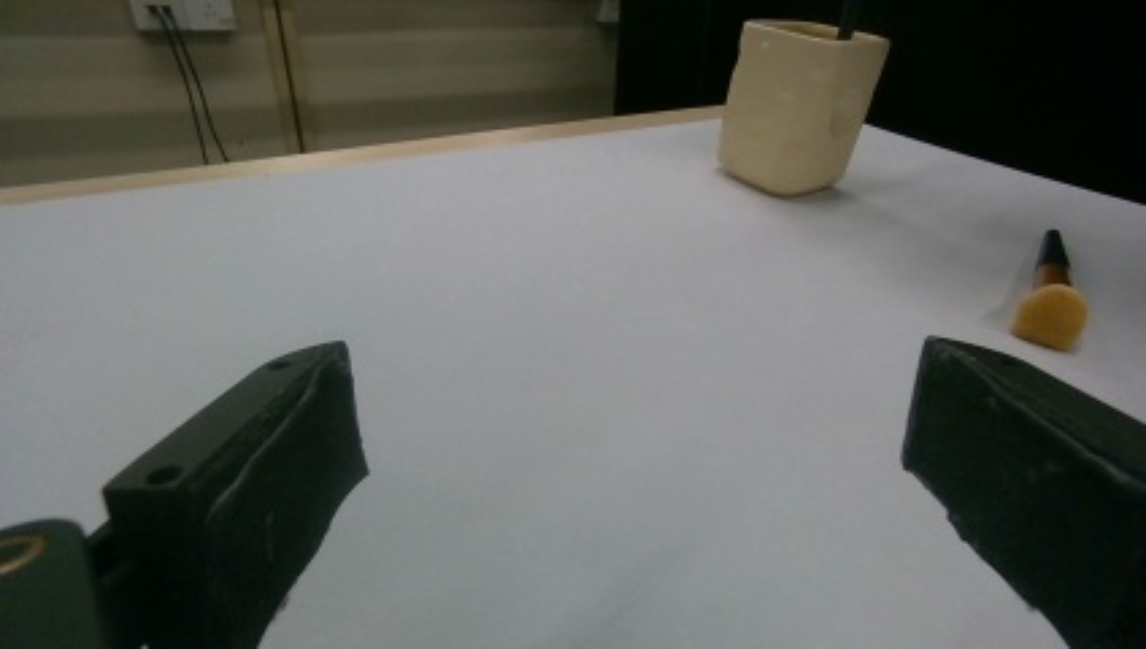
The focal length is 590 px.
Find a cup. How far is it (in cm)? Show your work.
Position in the image: (795, 106)
Endpoints: (730, 93), (859, 122)
Size in the image = √((859 − 730)² + (122 − 93)²) = 132 px
Real size ≈ 9.3 cm
Distance = focal length × real size / size in the image = 590 × 9.3 / 132 = 41.6 cm
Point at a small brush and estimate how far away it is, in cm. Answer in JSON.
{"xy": [1052, 298], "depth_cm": 29.2}
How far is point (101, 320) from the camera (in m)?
0.248
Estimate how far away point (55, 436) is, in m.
0.196
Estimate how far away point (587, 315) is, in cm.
28.4
